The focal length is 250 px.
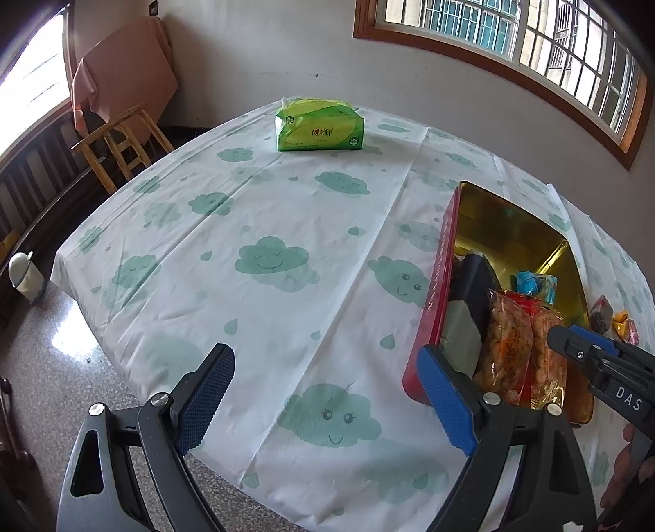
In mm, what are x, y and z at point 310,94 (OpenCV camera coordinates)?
(-86, -1011, 1121)

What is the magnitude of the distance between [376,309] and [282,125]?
302mm

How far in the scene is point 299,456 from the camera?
0.434 ft

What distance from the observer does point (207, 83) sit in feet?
4.175

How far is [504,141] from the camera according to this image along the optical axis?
2.709ft

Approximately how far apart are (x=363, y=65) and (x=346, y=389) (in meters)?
1.336

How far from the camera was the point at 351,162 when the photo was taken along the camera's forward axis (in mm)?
338

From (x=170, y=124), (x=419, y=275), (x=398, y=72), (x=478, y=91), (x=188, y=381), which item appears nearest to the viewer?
(x=188, y=381)

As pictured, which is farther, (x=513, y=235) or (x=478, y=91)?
(x=478, y=91)

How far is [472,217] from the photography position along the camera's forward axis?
271 millimetres

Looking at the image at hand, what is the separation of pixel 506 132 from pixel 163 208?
4.244 ft

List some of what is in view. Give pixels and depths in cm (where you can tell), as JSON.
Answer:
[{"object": "green tissue pack", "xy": [319, 129], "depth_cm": 32.8}, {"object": "tin", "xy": [440, 282], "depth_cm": 16.7}, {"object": "wooden chair", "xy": [123, 155]}]

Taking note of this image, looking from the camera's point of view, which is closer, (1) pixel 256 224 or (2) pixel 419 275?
(2) pixel 419 275

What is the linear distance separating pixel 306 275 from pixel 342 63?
1284 mm

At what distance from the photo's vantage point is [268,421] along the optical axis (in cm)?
14.5

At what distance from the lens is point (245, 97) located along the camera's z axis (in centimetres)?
127.4

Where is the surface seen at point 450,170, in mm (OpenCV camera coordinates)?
(205, -178, 356)

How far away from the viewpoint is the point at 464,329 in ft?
0.500
